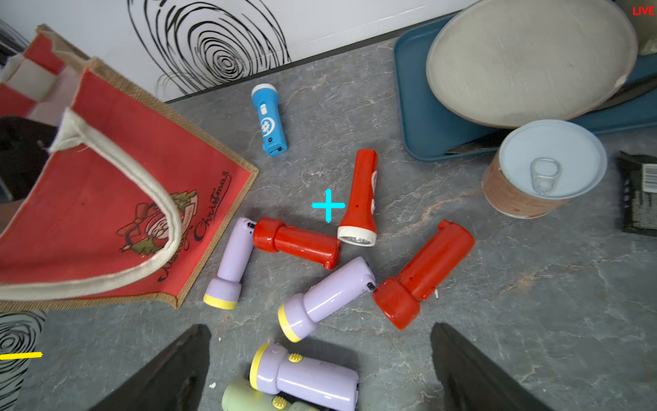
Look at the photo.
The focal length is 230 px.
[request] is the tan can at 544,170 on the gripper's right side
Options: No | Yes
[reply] Yes
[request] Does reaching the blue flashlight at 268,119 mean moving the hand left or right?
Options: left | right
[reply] left
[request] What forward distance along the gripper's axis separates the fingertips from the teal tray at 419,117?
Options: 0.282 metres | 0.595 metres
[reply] 0.282 metres
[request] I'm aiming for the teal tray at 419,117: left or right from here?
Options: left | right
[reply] right
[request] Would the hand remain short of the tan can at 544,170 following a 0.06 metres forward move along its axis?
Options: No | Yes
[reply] Yes
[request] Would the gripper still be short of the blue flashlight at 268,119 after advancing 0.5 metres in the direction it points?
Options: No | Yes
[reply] No
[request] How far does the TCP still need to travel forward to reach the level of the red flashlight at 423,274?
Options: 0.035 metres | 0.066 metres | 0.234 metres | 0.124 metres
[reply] 0.124 metres
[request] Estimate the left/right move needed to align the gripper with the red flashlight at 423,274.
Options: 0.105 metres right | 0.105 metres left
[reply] 0.105 metres right
